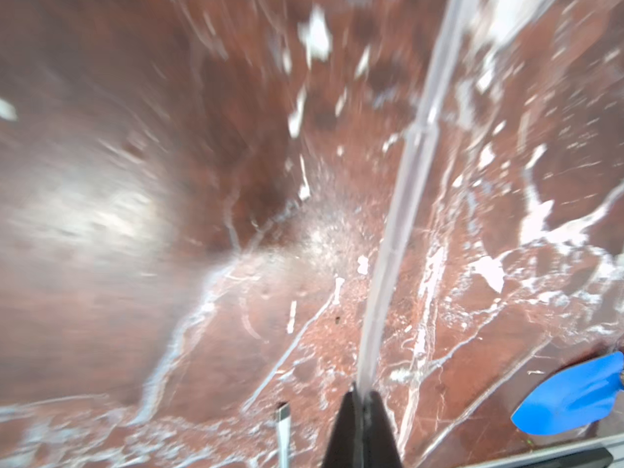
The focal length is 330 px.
Operator: In terms of distance to the camera, which is greater: the spot at column 36, row 76 or the spot at column 176, row 443?
Robot: the spot at column 176, row 443
Operator: Which of the spot at column 196, row 342 and the spot at column 166, row 81 is at the greater distance from the camera?
Robot: the spot at column 196, row 342
Operator: Find the distance between the spot at column 521, row 276 and the spot at column 166, row 81. Report lengths in millimetres.
Robot: 181 mm
